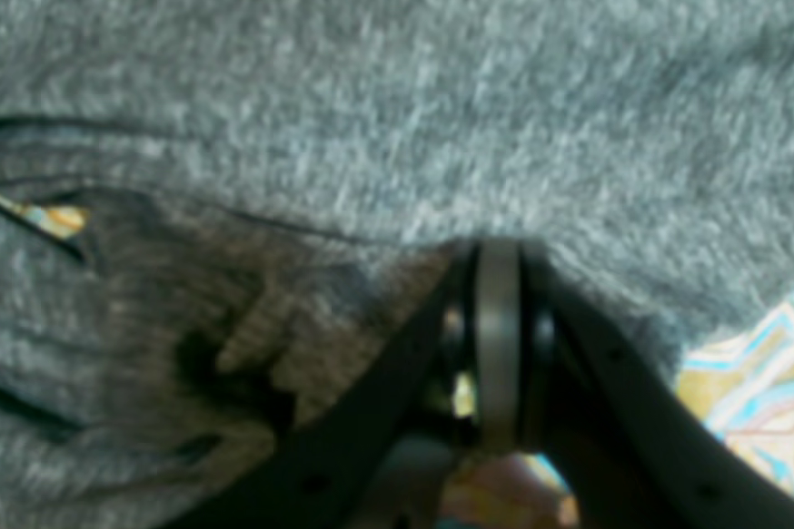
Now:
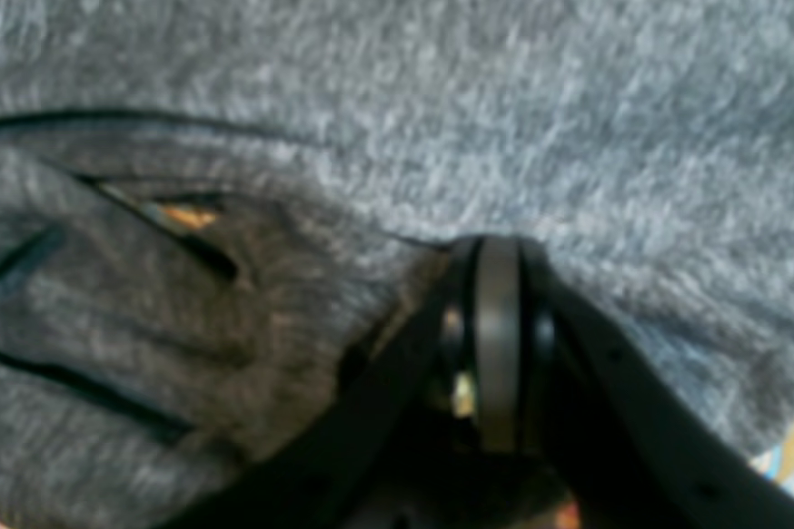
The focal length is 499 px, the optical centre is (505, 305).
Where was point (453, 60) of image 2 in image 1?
[310, 51]
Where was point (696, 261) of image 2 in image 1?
[572, 234]
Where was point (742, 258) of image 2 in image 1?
[616, 227]
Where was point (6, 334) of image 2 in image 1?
out of view
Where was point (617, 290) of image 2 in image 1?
hidden
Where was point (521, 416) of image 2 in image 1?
on the gripper
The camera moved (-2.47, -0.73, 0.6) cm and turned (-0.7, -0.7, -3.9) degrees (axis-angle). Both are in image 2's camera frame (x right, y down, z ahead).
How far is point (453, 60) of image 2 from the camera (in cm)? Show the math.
In image 1: (310, 51)
Lens distortion: small
Without the rotation = (310, 51) rotated by (0.7, 0.7, 3.9) degrees = (334, 32)
Shift in x = 334 − 453 = -119 px
Pixels from centre = 334 − 505 = -171 px
Depth = (focal length × move right − pixels from centre × move ahead) ÷ shift = (499 × (-2.47) − (-171) × 0.6) ÷ (-119) = (-1232.53 − (-102.6)) ÷ (-119) = -1129.93 ÷ (-119) = 9.5 cm
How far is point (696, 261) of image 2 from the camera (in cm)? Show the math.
In image 1: (572, 234)
Lens distortion: small
Without the rotation = (572, 234) rotated by (0.7, 0.7, 3.9) degrees = (583, 233)
Shift in x = 583 − 696 = -113 px
Pixels from centre = 583 − 505 = 78 px
Depth = (focal length × move right − pixels from centre × move ahead) ÷ shift = (499 × (-2.47) − 78 × 0.6) ÷ (-113) = (-1232.53 − 46.8) ÷ (-113) = -1279.33 ÷ (-113) = 11.3 cm
